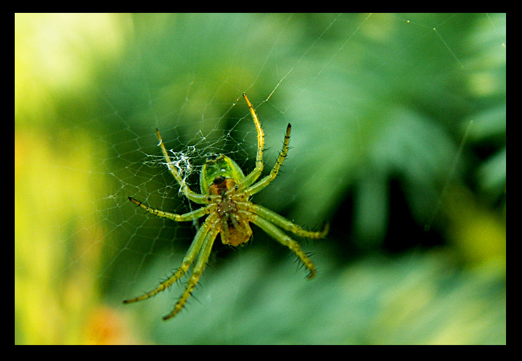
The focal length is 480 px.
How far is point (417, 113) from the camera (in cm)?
3.0
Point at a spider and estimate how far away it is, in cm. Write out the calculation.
Position in the image: (226, 213)
Opposite edges: (132, 302), (289, 123)
Apparent size = sqrt((289 - 132)^2 + (302 - 123)^2) = 238 px
Physical size ≈ 1.6 cm
Depth = focal length * physical size / apparent size = 480 * 1.6 / 238 = 3.2 cm
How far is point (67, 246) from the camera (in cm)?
2.6
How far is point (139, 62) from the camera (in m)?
0.030
